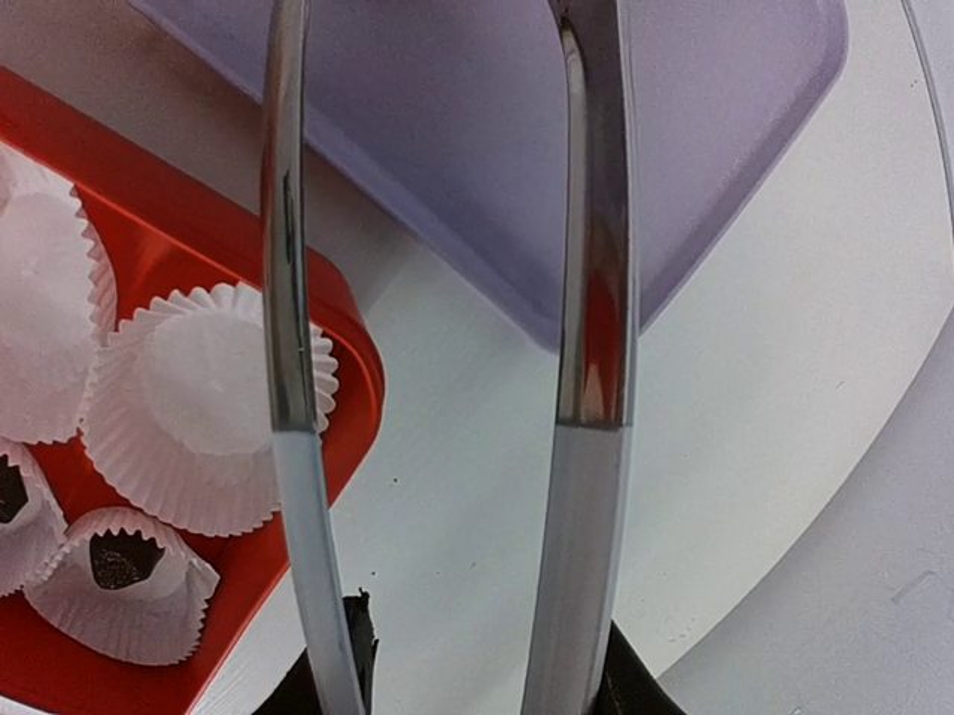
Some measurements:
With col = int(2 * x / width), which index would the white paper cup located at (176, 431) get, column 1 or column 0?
column 0

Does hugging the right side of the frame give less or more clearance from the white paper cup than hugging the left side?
more

